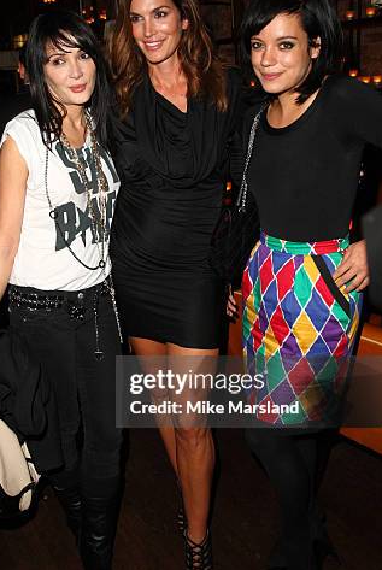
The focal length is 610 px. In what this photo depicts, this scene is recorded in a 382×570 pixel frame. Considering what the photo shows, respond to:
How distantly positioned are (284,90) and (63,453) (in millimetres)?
1251

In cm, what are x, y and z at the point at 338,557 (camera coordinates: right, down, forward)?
(49, 91, 208)

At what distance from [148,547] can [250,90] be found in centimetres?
160

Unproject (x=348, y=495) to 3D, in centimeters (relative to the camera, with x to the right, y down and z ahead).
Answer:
(61, 82, 241)

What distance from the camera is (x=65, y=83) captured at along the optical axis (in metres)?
1.66

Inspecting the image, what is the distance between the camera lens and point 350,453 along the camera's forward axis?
2.68 metres

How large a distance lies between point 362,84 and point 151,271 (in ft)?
2.64

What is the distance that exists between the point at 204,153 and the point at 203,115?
0.12m

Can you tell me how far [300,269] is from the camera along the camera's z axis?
1.66m

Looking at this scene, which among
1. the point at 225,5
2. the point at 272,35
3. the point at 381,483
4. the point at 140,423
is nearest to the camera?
the point at 272,35

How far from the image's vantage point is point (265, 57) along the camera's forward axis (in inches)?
62.7

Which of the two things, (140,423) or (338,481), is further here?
(140,423)

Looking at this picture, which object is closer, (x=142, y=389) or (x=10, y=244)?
(x=10, y=244)

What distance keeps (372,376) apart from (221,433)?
3.19 ft

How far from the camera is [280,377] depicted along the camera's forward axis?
1.78 m

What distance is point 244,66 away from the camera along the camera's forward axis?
1779 millimetres

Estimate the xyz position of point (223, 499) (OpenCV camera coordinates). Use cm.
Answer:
(13, 84, 241)

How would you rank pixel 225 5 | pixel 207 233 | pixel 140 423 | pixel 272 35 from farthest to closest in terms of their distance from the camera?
pixel 225 5 → pixel 140 423 → pixel 207 233 → pixel 272 35

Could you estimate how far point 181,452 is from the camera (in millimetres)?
1941

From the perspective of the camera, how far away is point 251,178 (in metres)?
1.74

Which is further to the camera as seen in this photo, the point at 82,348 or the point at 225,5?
the point at 225,5

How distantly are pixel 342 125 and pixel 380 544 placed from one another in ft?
4.77

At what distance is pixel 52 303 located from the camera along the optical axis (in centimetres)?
170
